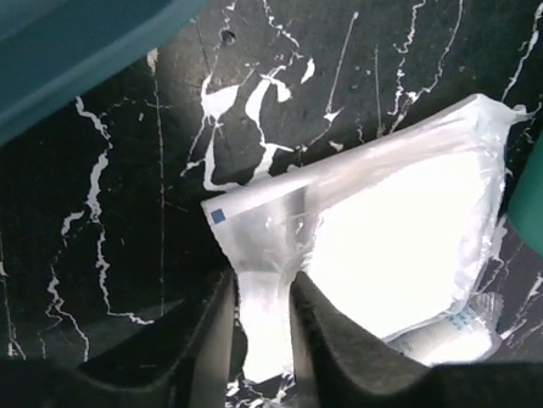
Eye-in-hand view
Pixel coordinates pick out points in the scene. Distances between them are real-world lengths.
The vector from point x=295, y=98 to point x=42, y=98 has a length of 68 mm.
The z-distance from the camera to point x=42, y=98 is 68 mm.
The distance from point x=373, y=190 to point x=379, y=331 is 66 mm.
